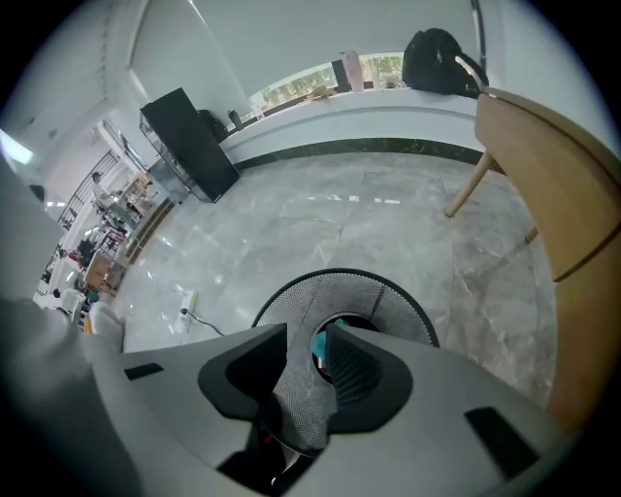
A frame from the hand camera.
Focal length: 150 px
> Where along the depth axis is pixel (362,229), counting from the camera in metres? Number only.
0.526
> distance from camera to pixel (312,383) in metres? Number only.
0.300
> Of the two, pixel (293,226) and pixel (190,223), which one is farther back?
pixel (190,223)
> Which would the camera see as farther away: pixel (223,321) or pixel (383,129)?
pixel (383,129)
> Estimate the distance between the camera and pixel (201,335). Report lengths in metres. Number only.
0.489
> Please estimate how far pixel (293,226) lies from pixel (201,335). Report lengths in metres. Number only.
0.628
> What is the true 3D distance from pixel (190,223) to pixel (383,129) in metres? Number only.
1.725
